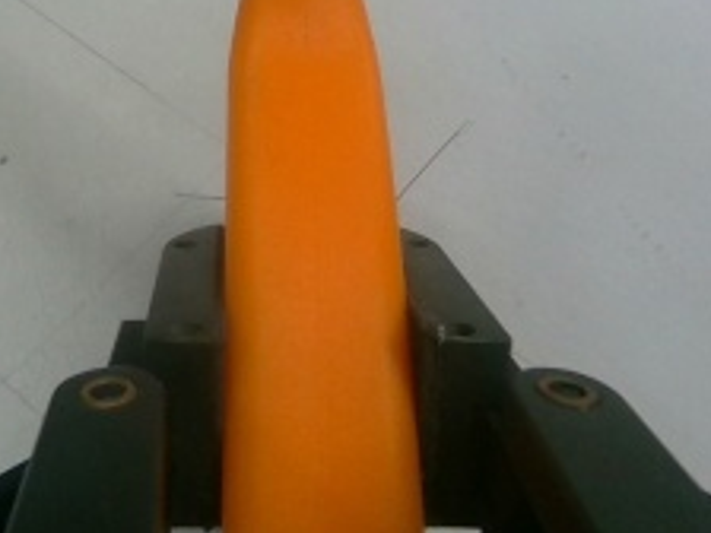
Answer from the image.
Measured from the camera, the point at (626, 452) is 7 centimeters away.
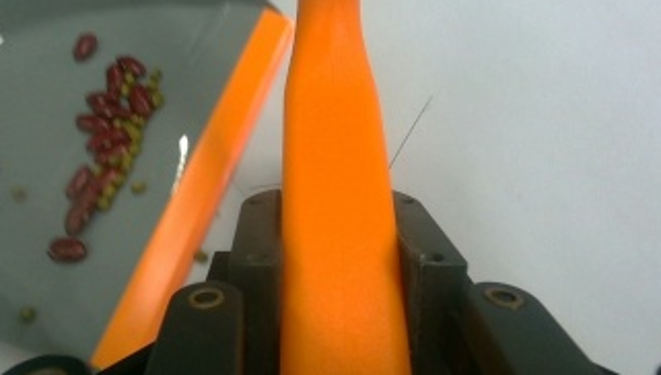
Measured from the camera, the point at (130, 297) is 15 centimeters away.
